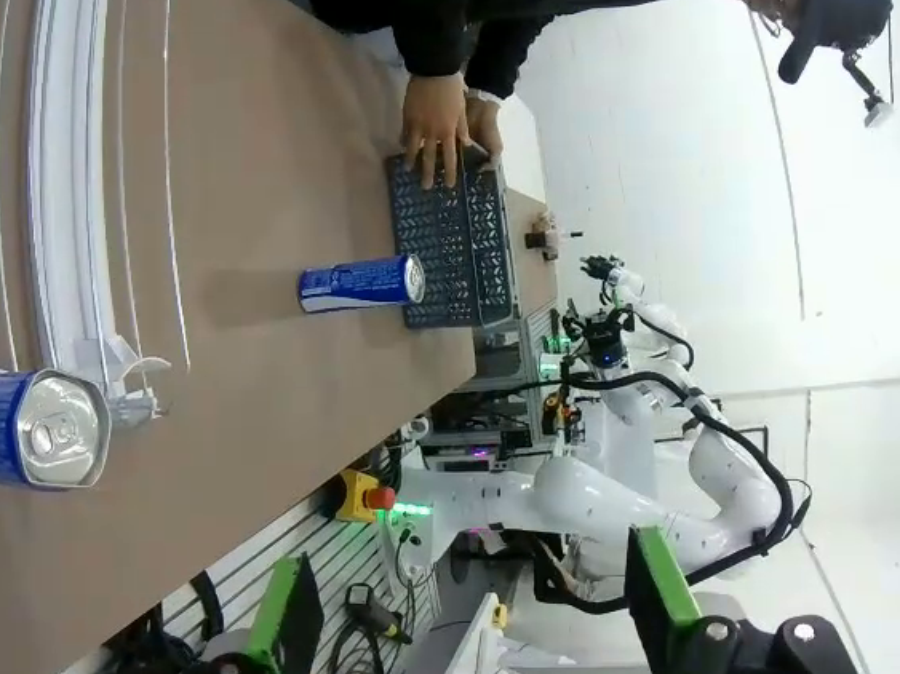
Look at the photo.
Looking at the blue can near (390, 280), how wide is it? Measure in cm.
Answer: 4.8 cm
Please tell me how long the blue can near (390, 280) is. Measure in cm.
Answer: 14.0 cm
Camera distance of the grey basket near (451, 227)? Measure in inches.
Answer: 32.7 in
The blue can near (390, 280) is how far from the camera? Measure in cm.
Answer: 58.6 cm
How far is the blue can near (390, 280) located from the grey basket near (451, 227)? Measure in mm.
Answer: 280 mm
